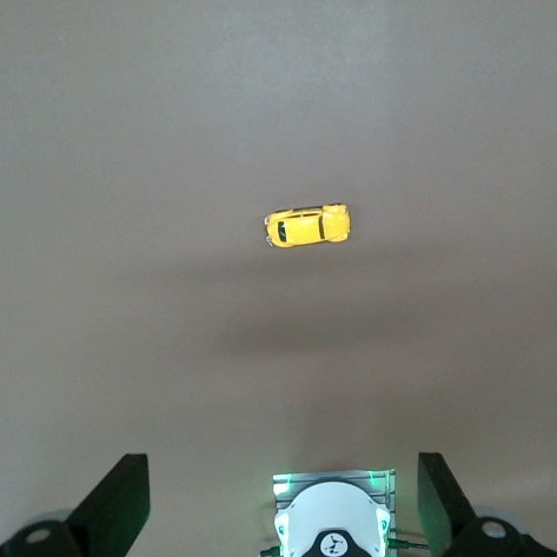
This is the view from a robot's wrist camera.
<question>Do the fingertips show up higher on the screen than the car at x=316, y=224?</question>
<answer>no</answer>
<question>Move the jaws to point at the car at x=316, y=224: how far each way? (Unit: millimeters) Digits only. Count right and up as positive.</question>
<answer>13, 105</answer>
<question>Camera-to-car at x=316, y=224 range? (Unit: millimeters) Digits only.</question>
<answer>567</answer>
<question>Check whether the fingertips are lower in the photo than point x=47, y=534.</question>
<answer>no</answer>
